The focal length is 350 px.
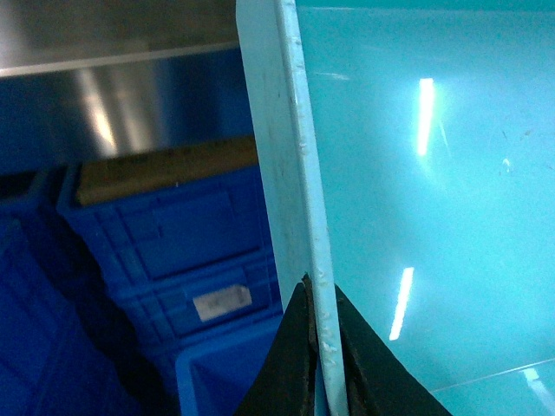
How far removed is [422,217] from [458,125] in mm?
58

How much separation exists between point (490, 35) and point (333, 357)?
22.0cm

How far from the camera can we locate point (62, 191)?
1.545 ft

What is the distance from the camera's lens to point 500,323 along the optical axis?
192mm

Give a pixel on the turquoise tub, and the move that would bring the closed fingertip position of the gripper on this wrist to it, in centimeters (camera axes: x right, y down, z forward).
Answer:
(417, 191), offset (6.2, -3.6, 8.7)

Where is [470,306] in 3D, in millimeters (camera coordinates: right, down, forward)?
(100, 49, 189)

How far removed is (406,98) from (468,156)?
0.159 ft

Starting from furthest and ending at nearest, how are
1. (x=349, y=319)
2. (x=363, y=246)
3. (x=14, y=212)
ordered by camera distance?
(x=14, y=212) → (x=363, y=246) → (x=349, y=319)

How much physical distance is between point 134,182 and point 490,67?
1.409 ft

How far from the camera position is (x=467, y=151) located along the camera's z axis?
19.7 cm

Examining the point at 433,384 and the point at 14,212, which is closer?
the point at 433,384

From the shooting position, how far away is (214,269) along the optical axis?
555 millimetres

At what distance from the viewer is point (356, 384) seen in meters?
0.07

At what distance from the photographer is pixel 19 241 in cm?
41.9

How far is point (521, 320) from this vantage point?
0.20 metres

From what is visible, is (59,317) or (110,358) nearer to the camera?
(59,317)

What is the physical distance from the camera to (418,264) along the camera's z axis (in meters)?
0.18

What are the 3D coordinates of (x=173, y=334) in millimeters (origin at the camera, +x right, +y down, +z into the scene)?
(-195, 209, 613)
